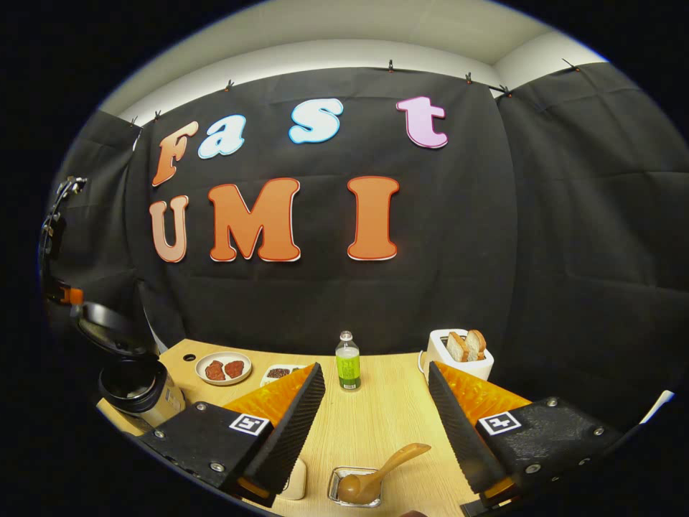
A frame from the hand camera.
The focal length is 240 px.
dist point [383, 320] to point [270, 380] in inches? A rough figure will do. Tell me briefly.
Roughly 18 inches in a straight line.
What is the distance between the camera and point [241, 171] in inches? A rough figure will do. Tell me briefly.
29 inches or so.
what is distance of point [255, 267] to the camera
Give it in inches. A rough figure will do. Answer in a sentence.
Its depth is about 31 inches.
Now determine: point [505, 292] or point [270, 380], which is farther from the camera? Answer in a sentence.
I think point [505, 292].
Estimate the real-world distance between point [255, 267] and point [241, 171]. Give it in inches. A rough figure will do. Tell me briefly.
Best guess: 16 inches.
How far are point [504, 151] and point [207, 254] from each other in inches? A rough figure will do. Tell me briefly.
Roughly 51 inches in a straight line.
